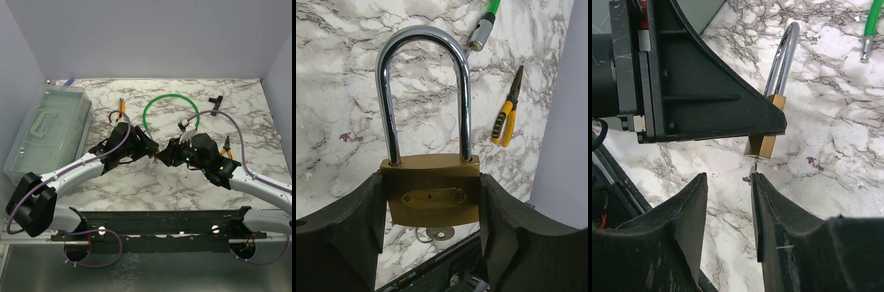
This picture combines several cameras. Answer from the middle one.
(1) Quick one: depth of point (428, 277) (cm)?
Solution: About 39.9 centimeters
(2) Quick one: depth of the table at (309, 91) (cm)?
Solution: About 19.9 centimeters
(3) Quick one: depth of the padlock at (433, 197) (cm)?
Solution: About 13.7 centimeters
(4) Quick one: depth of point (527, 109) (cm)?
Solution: About 54.7 centimeters
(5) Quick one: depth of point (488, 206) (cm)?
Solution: About 11.0 centimeters
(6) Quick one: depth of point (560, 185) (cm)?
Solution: About 67.1 centimeters
